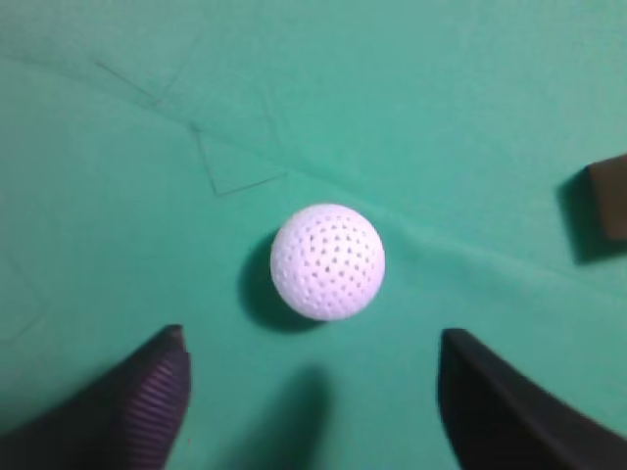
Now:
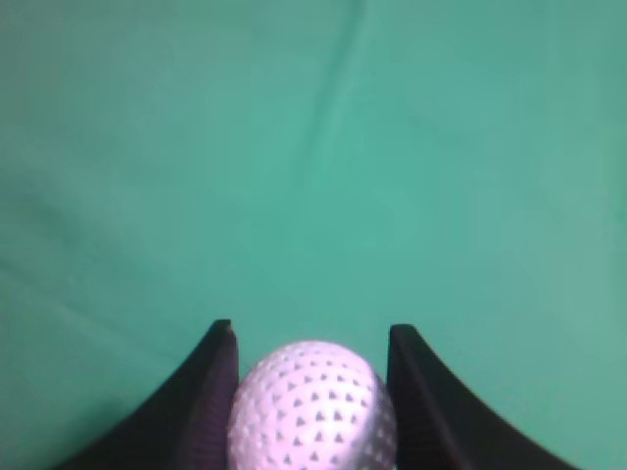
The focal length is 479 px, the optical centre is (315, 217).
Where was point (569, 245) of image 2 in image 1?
out of view
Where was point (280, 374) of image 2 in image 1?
moved
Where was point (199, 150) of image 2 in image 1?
out of view
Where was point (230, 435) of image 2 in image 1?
moved
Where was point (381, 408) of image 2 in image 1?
moved
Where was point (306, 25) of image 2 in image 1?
out of view
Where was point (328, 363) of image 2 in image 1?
moved
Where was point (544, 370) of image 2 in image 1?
out of view
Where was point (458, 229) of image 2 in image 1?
out of view
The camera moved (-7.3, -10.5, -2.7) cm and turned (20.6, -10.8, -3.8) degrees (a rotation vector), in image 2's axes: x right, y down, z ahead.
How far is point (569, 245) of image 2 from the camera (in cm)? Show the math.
Same point in image 1: out of view, so can't triangulate
Depth: about 27.1 cm
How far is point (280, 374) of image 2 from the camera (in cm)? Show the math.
Same point in image 1: it moved, so can't triangulate
Depth: about 10.6 cm
